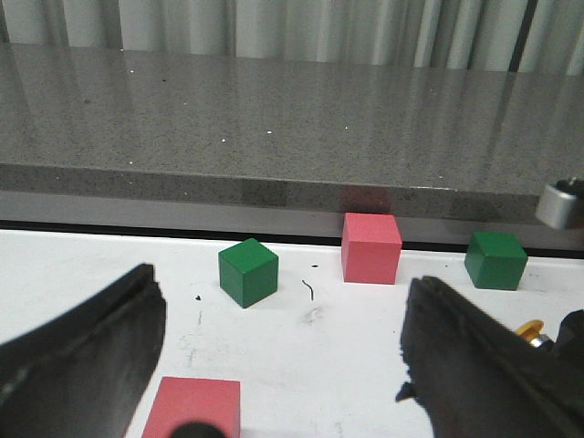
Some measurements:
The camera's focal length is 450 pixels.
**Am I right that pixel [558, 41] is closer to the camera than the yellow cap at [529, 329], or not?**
No.

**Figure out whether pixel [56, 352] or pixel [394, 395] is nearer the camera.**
Pixel [56, 352] is closest.

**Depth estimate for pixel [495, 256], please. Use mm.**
About 505 millimeters.

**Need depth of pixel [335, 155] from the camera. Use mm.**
I'd estimate 611 millimeters.

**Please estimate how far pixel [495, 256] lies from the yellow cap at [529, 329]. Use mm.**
I'd say 167 millimeters.

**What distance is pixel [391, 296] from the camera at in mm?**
Looks like 510 millimeters.

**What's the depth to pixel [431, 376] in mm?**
It's roughly 99 millimeters from the lens.

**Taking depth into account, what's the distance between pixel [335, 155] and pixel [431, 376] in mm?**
522 millimeters

